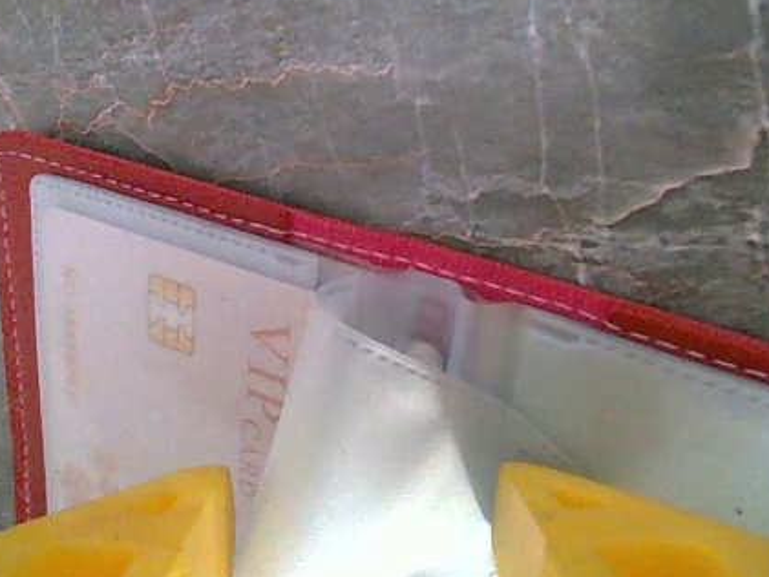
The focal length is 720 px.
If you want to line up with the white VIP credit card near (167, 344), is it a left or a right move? left
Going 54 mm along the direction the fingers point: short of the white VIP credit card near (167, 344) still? no
